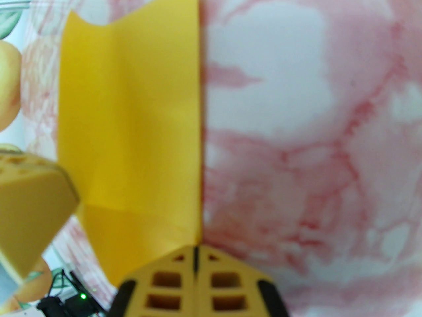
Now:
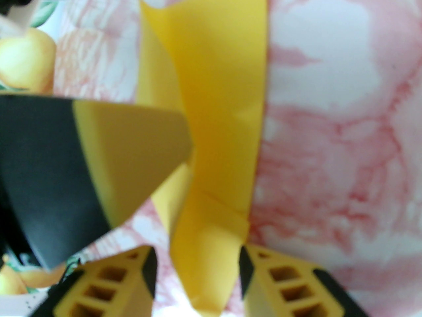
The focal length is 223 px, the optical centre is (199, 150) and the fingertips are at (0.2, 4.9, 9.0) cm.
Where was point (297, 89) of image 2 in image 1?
[236, 113]
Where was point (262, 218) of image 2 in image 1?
[213, 241]
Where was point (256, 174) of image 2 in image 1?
[202, 199]
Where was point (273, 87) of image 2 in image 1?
[210, 111]
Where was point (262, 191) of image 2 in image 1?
[209, 215]
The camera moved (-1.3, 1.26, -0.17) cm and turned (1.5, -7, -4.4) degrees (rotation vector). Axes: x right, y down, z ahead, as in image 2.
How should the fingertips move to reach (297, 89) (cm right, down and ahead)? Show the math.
Match in image 1: (236, 113)
Lens distortion: too large to triangulate
Depth ≈ 7.0 cm
Right of the camera ≈ 3.4 cm
Down from the camera ≈ -2.1 cm
Offset = (right, down, depth) - fingertips = (3.4, -2.1, 7.0) - (0.2, 4.9, 9.0) = (3.2, -7.0, -2.0) cm
Between the fingers? no
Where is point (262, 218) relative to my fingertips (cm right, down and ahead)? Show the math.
Match in image 1: (213, 241)
Lens distortion: small
With the camera's turn undone = (213, 241) rotated by (-1.5, 7, 4.4) degrees = (234, 251)
Shift in y = 251 - 218 = 33 px
Pixels from centre = 251 - 150 = 101 px
Depth = (focal length × move down - pixels from centre × move ahead) / shift = (223 × 1.26 - 101 × (-0.17)) / 33 = (280.98 - (-17.17)) / 33 = 298.15 / 33 = 9.0 cm
Right of the camera ≈ 2.7 cm
Down from the camera ≈ 3.0 cm
Offset = (right, down, depth) - fingertips = (2.7, 3.0, 9.0) - (0.2, 4.9, 9.0) = (2.5, -1.9, 0.0) cm
Between the fingers? maybe
